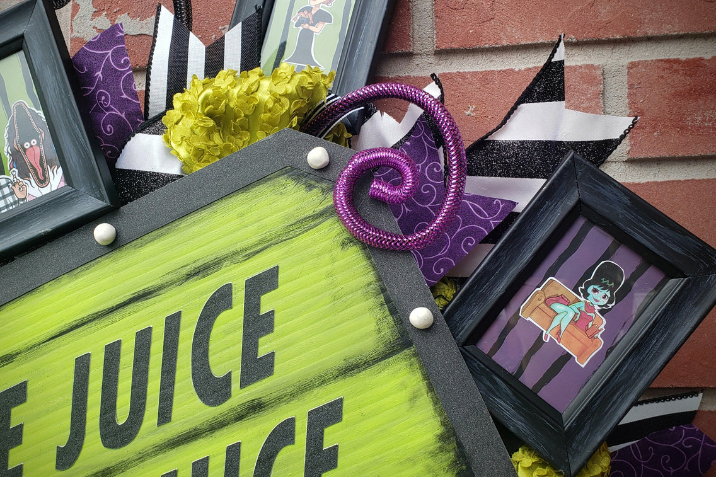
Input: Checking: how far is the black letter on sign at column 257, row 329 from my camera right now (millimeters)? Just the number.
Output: 335
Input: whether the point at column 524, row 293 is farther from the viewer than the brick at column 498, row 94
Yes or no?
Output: No
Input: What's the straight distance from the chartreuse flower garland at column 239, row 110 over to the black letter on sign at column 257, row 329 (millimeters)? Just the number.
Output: 109
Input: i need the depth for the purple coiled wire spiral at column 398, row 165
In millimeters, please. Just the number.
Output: 318
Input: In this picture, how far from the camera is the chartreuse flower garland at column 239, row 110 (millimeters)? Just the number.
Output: 343
